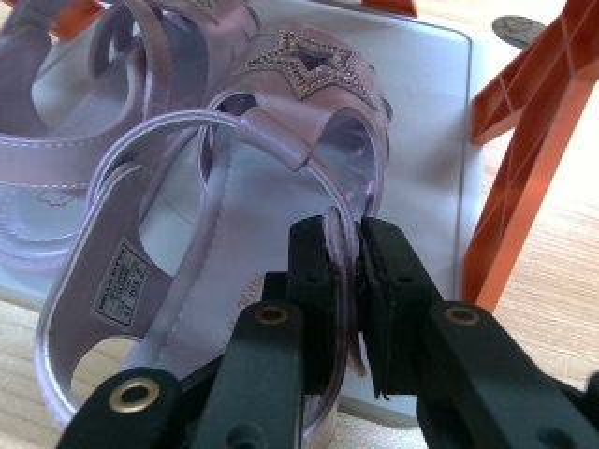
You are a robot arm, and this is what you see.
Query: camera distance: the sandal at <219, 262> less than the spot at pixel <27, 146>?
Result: No.
